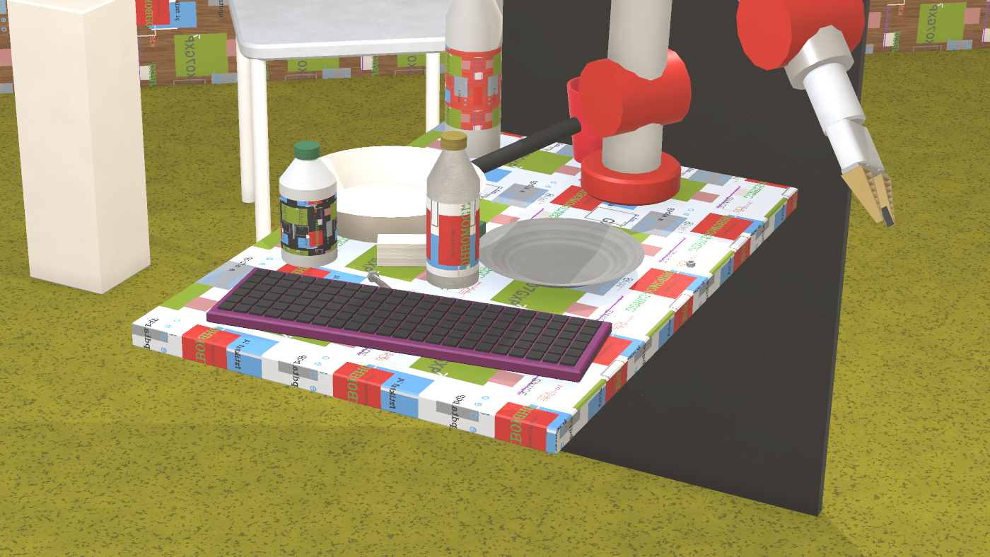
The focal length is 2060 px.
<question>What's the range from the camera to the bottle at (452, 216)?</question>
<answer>about 2.36 metres</answer>
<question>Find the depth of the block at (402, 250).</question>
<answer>about 2.44 metres</answer>
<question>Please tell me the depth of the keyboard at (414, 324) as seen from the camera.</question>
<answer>about 2.27 metres</answer>
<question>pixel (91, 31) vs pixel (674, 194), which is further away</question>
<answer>pixel (91, 31)</answer>
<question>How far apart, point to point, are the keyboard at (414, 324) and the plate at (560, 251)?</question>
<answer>about 0.29 metres</answer>
